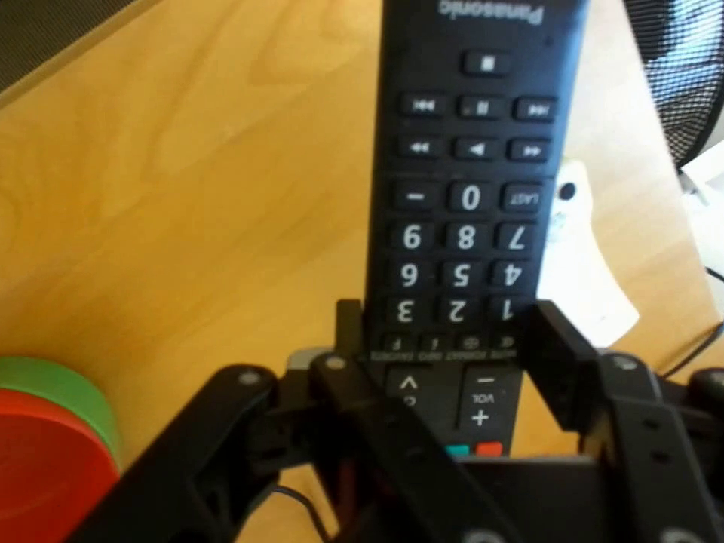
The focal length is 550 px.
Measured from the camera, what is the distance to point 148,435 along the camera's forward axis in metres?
0.322

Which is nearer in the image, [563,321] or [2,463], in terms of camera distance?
[563,321]

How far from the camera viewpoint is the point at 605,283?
31.6cm

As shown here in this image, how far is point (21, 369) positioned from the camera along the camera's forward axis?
26.8 centimetres

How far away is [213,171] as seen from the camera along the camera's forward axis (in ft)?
0.893

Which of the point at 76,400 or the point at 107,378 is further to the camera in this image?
the point at 107,378

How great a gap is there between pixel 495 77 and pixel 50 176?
0.706ft

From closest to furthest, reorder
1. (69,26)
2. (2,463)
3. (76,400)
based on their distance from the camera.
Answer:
1. (76,400)
2. (2,463)
3. (69,26)

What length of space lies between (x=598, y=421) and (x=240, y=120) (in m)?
0.215

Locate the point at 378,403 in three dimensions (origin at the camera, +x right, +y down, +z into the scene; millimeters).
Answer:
(3, 24, 101)

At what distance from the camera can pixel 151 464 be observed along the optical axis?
0.293 feet

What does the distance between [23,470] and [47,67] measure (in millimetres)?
216

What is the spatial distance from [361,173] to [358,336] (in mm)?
165

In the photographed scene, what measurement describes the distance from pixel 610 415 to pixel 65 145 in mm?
253

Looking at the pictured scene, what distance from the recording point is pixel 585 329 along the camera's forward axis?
12.84 inches

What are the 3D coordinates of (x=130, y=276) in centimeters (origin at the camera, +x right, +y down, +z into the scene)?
(-12.0, 0.3, 28.3)

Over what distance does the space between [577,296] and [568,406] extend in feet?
0.627

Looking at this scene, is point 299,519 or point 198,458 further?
point 299,519

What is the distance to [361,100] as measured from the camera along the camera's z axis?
27.5 cm

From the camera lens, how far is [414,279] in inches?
5.96

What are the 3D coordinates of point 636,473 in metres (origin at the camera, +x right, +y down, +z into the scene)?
(0.040, 0.030, 0.083)

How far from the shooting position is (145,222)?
274 millimetres

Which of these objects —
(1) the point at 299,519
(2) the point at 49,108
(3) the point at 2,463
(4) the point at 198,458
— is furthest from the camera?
(1) the point at 299,519
